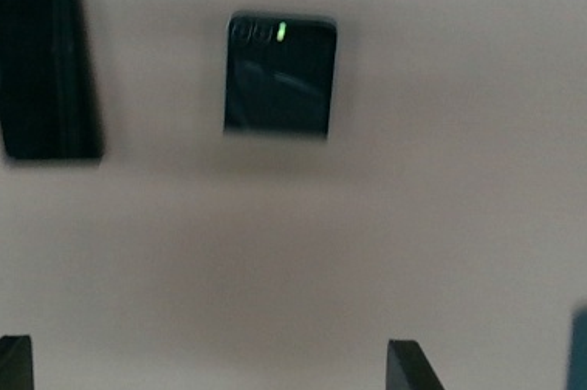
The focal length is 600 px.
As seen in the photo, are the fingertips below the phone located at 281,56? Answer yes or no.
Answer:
Yes.
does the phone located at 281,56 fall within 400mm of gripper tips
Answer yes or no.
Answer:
Yes.
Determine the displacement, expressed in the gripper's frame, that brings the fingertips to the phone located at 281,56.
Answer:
Right 30mm, up 87mm, forward 235mm.
